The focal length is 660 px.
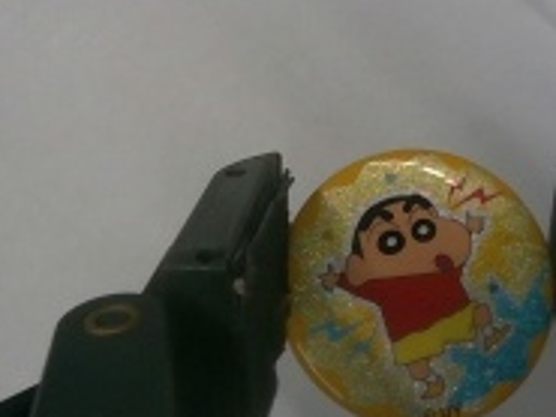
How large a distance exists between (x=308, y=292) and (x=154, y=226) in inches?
3.45

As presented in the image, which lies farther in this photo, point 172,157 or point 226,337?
point 172,157

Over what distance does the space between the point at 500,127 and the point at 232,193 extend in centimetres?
10.1

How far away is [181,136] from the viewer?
0.579ft

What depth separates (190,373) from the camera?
7.3 centimetres

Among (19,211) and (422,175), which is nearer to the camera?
(422,175)

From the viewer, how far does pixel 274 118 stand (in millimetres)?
174

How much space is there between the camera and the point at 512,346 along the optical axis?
0.083 meters

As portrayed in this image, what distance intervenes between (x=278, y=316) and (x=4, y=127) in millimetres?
129

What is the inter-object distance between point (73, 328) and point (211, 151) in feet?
0.355

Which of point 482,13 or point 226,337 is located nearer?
point 226,337

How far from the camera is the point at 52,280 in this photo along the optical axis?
16.8cm

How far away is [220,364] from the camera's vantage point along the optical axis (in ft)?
0.237

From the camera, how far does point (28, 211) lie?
0.576ft

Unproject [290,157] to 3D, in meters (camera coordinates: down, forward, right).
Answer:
(-0.013, 0.170, 0.004)

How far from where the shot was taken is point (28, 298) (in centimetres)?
16.8

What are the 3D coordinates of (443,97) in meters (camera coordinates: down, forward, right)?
(-0.030, 0.170, 0.044)

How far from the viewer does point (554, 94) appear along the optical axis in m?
0.165

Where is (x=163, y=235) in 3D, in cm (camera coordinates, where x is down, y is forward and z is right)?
(0.6, 16.8, -2.8)

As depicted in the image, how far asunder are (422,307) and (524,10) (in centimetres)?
12.4
